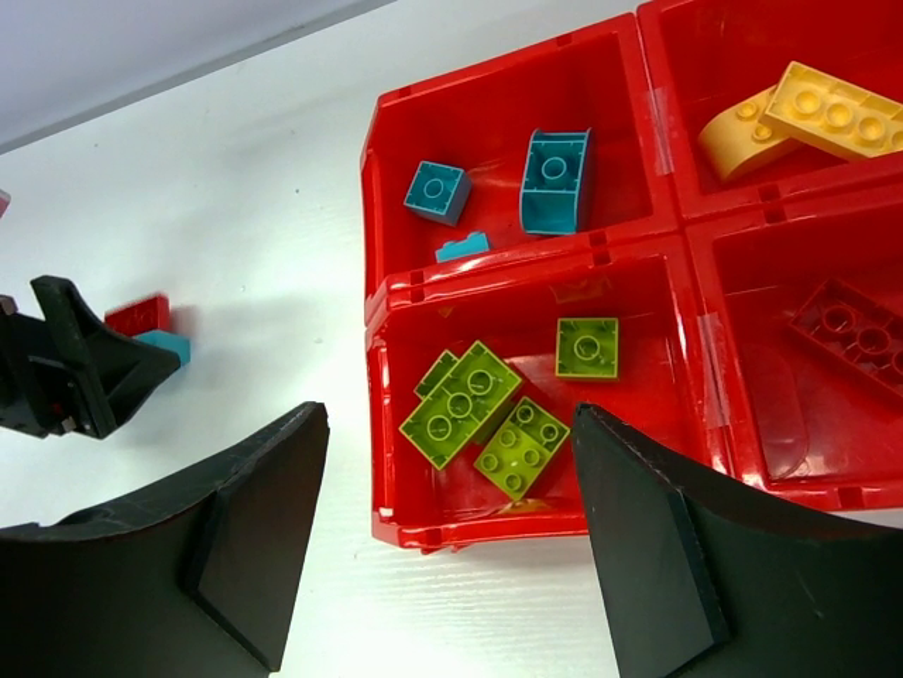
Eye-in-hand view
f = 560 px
how far do I still have to push forward to be even with the yellow brick at (854, 123)
(Unit: m) Answer in JSON.
Answer:
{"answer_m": 0.173}
How far left or right of the fingertips is the yellow brick at (854, 123) (m)? Answer in JSON. Count left as positive.
Answer:
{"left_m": -0.197}
